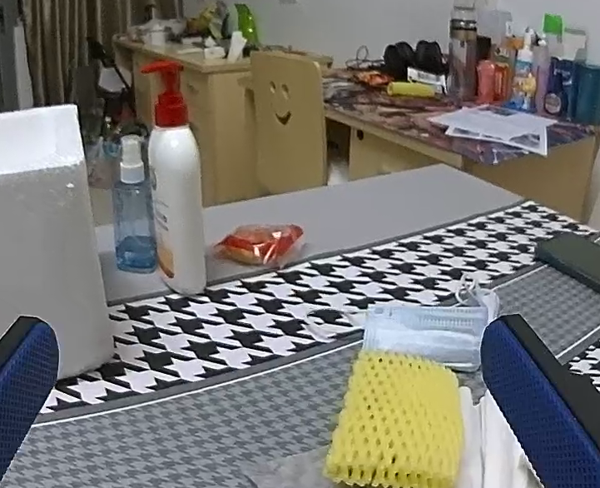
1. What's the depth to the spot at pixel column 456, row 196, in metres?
0.658
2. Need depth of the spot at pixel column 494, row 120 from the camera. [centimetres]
105.6
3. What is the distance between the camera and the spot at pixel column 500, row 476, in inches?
9.9
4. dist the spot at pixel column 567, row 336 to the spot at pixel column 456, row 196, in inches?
12.1
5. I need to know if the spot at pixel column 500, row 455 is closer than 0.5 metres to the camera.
yep
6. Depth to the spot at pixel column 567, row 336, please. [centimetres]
38.7
